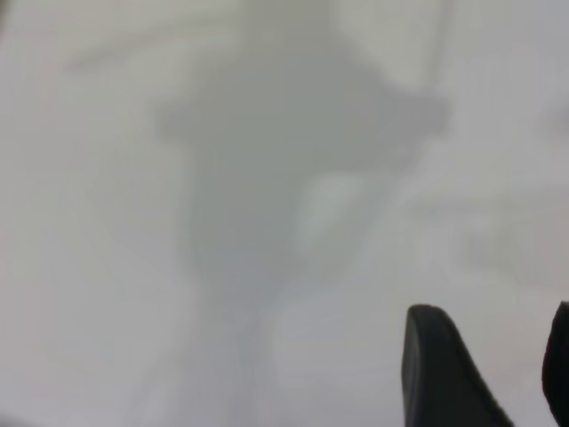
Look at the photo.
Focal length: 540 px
**Question:** How far off is the spot at (162, 55) from whoever took this picture?
**Answer:** 30.1 cm

**Question:** Quick one: depth of the spot at (495, 88)?
**Answer:** 30.2 cm

**Question:** Depth check: which is nearer the camera, the spot at (501, 53) or the spot at (494, 374)?
**Answer:** the spot at (501, 53)

**Question:** Relative to the spot at (80, 76), how far back does the spot at (96, 407) sit?
**Answer:** 5.4 cm

**Question:** distance from the spot at (501, 53) to the spot at (162, 55)?
**Answer:** 18.4 cm

**Question:** How far back from the lens is the spot at (349, 149)?
**Answer:** 31.2 cm

